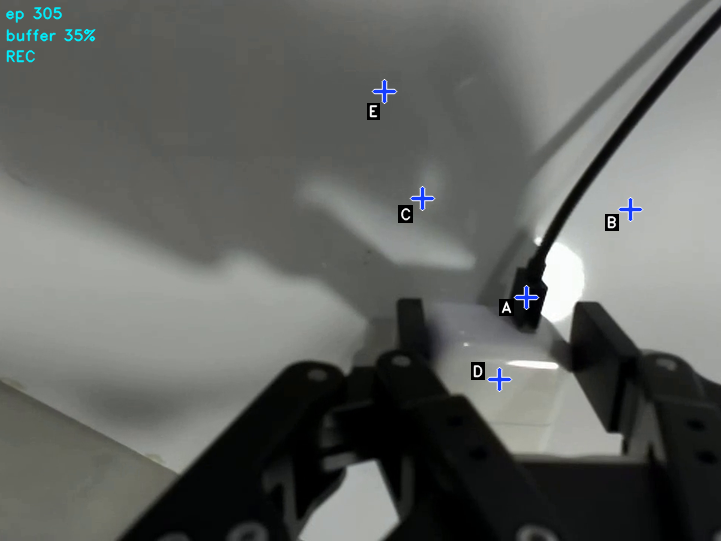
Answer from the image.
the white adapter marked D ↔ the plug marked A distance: 3 cm
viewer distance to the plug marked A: 17 cm
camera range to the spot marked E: 15 cm
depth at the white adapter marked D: 16 cm
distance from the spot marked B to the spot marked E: 9 cm
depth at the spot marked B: 17 cm
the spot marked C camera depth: 17 cm
